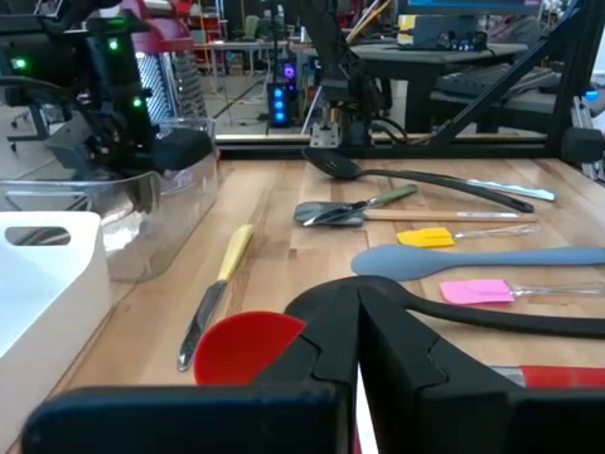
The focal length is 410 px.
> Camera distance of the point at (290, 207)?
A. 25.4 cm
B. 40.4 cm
B
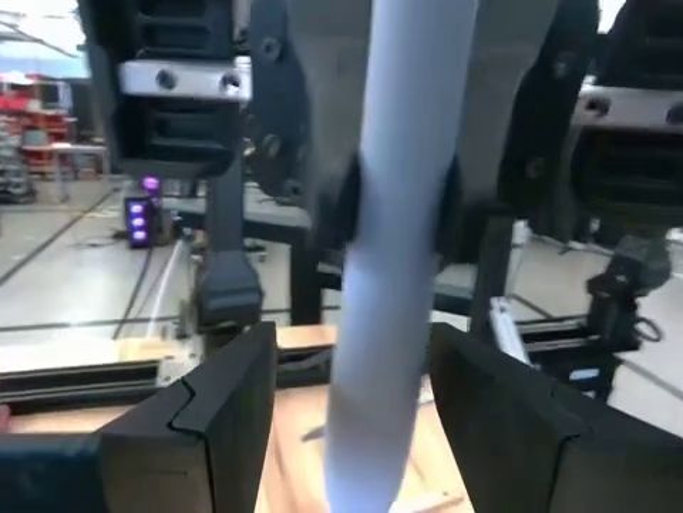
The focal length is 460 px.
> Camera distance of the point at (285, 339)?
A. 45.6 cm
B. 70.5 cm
B
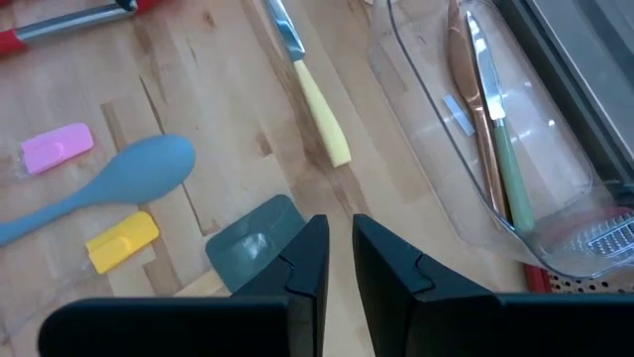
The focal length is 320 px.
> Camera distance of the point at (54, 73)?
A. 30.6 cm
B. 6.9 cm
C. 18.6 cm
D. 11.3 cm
A
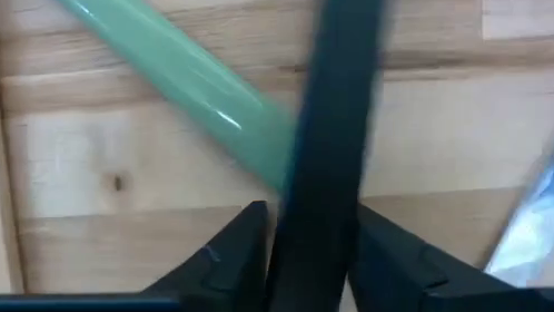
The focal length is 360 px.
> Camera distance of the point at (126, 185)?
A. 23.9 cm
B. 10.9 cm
B
